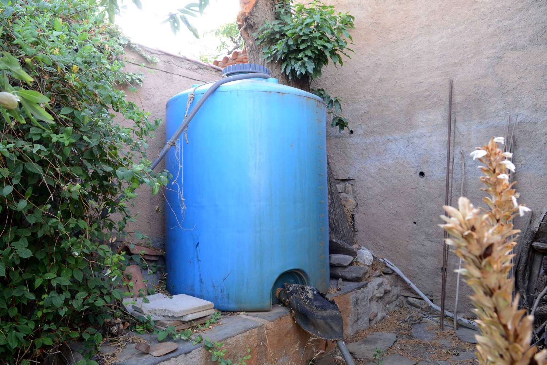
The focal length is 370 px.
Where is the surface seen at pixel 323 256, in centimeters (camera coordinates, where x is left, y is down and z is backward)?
(-38, 55, -280)

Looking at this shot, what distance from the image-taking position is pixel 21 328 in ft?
5.12

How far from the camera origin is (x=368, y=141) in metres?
4.01

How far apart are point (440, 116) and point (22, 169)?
11.1 feet

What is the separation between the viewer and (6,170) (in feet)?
4.77

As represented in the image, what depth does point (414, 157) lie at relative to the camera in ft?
12.2

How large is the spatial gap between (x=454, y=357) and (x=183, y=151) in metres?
2.46

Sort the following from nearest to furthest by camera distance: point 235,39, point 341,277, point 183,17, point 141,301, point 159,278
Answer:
1. point 183,17
2. point 141,301
3. point 159,278
4. point 341,277
5. point 235,39

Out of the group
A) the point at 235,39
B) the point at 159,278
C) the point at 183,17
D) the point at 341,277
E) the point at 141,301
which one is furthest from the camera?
the point at 235,39

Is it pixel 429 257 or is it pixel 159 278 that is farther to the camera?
pixel 429 257

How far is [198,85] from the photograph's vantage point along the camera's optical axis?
2.68m

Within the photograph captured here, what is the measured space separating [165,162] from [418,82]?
8.48ft

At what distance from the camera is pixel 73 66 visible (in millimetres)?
1708

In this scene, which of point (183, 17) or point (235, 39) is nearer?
point (183, 17)

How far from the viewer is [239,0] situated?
11.9 feet

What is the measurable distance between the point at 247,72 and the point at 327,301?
1.71 m

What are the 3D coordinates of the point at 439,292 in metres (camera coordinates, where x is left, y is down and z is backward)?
(-1.59, 1.06, -3.58)

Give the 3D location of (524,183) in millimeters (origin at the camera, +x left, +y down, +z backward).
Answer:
(-2138, 8, -3184)

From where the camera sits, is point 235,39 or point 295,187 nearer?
point 295,187

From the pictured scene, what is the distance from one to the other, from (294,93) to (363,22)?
2008 mm

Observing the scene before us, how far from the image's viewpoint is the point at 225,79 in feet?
8.32

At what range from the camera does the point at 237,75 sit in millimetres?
2600

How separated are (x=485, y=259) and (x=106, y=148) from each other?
1.74 metres
